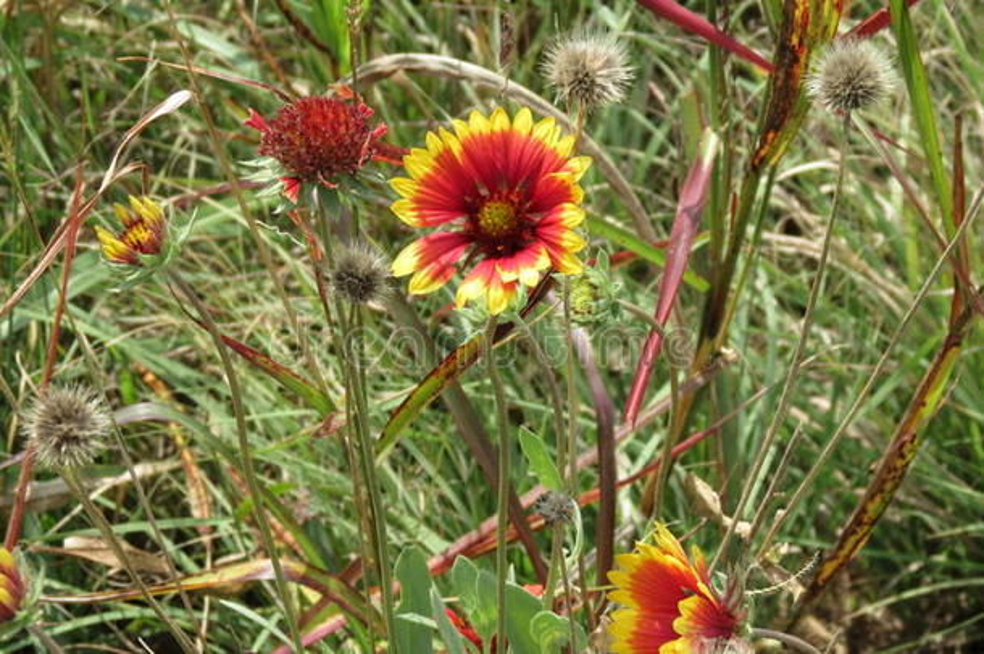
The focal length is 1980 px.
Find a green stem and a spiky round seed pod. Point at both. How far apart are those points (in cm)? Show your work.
Green stem: pixel (794, 362), depth ≈ 64.2 cm
Spiky round seed pod: pixel (587, 70), depth ≈ 66.8 cm
Offset across the image ≈ 11.8 cm
Depth offset = 66.8 − 64.2 = 2.6 cm
Straight-line distance = √(offset across the image² + depth offset²) = √(11.8² + 2.6²) = 12.1 cm
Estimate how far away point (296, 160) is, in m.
0.607
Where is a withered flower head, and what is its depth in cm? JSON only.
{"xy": [321, 139], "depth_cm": 60.4}
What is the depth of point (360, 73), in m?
0.872
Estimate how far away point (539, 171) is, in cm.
65.7
